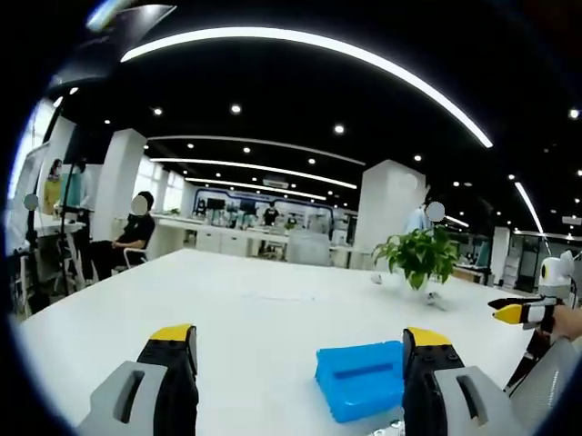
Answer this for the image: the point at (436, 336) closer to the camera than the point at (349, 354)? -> Yes
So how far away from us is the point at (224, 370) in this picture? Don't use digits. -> Twenty-three centimetres
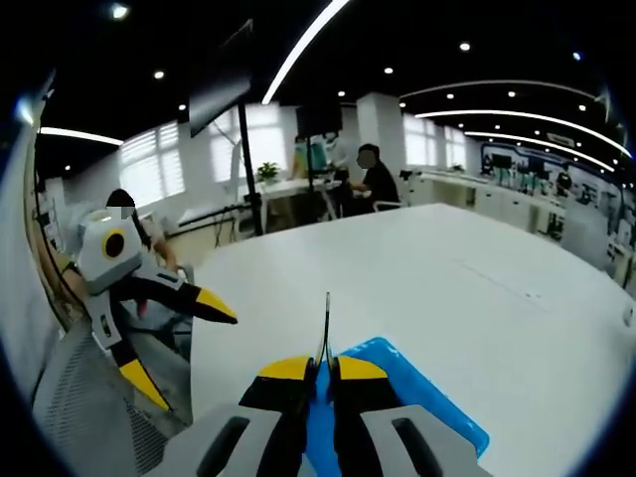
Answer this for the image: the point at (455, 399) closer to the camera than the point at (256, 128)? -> Yes
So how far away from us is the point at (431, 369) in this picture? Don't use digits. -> Twenty centimetres
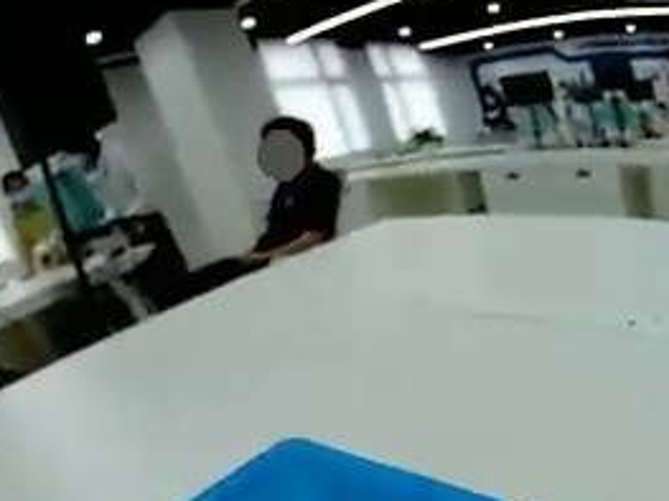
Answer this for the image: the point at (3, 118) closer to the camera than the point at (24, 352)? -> Yes
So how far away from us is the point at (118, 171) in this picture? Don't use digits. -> Two hundred forty-seven centimetres
